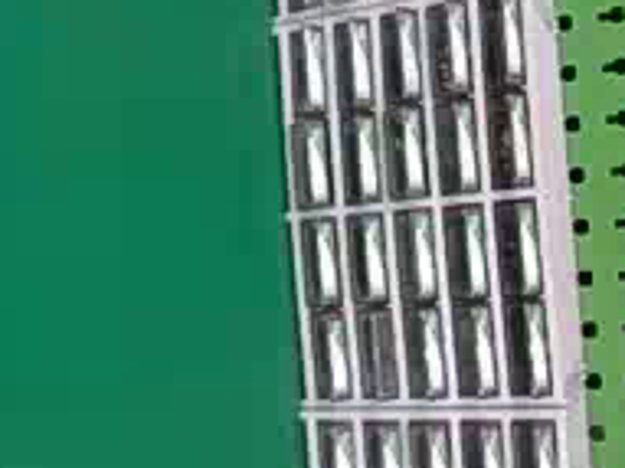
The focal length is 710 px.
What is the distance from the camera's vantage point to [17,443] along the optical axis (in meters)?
0.384

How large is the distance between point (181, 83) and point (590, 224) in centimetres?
38.6

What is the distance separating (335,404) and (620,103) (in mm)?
380

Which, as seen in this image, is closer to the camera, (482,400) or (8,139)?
(8,139)

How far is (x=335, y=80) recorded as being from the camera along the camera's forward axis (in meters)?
0.593

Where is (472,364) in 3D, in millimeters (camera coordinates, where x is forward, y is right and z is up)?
(543, 126, -103)

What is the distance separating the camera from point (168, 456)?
0.475 m

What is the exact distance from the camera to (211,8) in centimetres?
55.1

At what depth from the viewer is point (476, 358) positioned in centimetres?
54.2

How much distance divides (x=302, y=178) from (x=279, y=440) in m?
0.215

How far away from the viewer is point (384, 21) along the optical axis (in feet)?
1.895

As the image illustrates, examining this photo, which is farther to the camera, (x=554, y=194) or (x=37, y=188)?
(x=554, y=194)

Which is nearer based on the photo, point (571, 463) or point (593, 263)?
point (571, 463)

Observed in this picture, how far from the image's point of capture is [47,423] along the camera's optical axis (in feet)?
1.311

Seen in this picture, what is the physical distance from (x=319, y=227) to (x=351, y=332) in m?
0.091

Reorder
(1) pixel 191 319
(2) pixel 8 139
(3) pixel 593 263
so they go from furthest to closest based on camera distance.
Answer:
1. (3) pixel 593 263
2. (1) pixel 191 319
3. (2) pixel 8 139

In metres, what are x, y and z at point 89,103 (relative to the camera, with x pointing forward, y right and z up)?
(0.442, -0.125, 0.076)

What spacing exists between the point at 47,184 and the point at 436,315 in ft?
0.959

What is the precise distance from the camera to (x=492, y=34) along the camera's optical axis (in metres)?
0.536

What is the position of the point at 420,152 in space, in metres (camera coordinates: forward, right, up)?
(0.560, 0.087, 0.065)

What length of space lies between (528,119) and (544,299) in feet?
0.452

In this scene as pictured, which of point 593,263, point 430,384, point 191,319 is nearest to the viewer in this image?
point 191,319

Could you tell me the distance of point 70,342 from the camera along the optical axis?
1.370 ft
